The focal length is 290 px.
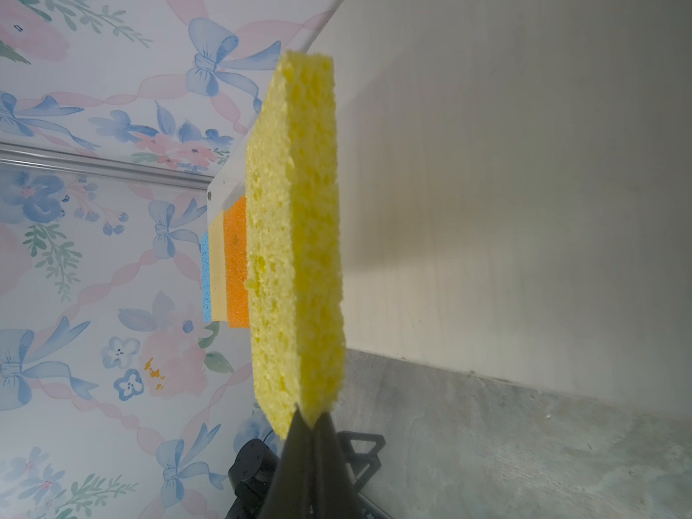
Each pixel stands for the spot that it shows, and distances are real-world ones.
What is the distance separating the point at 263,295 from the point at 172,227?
29.56 inches

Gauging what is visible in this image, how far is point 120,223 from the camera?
0.643 m

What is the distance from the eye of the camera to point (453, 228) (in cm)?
12.2

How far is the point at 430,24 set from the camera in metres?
0.132

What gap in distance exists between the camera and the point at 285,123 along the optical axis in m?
0.080

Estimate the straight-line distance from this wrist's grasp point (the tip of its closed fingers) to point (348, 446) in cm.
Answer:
47.1

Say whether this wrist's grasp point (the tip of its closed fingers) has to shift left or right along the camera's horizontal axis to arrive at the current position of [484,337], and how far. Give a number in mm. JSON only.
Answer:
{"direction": "right", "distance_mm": 62}

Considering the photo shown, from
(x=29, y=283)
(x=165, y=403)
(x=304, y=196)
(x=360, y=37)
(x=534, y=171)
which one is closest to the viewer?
(x=304, y=196)

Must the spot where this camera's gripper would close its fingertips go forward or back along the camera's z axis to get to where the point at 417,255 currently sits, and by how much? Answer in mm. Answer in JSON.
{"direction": "forward", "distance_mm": 42}

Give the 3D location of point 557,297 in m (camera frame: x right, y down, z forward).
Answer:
(0.063, 0.011, 0.096)

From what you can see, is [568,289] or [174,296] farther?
[174,296]

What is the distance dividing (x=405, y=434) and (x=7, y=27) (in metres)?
0.838

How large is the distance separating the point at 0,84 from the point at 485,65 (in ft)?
2.200

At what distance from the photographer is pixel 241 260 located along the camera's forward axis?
10.33 inches

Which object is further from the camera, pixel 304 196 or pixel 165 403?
pixel 165 403

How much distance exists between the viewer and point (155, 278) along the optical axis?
67.5cm

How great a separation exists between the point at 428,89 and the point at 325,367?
0.117 m

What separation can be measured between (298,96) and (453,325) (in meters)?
0.097

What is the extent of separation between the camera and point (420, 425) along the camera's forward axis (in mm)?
552

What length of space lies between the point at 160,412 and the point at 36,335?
0.990ft

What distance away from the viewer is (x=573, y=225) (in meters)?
0.093

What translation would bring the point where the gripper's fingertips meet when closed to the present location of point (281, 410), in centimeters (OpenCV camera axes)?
(-0.9, -0.4, 0.2)

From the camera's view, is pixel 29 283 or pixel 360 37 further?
pixel 29 283

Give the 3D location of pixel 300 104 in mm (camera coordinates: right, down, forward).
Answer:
(-13, -41, 80)

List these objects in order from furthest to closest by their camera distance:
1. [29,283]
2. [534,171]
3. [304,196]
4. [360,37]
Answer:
[29,283], [360,37], [534,171], [304,196]

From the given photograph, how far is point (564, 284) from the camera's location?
0.094 m

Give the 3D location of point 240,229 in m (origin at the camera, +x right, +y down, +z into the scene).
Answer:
(-0.101, -0.026, 0.265)
